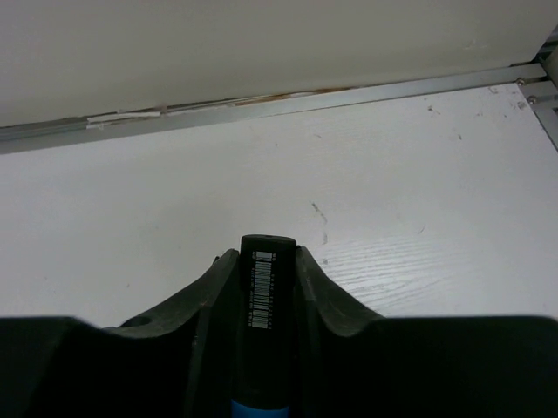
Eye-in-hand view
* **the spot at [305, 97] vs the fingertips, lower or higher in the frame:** higher
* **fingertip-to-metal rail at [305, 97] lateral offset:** right 3.6 cm
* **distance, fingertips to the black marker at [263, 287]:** 2.1 cm
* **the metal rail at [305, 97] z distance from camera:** 40.0 cm
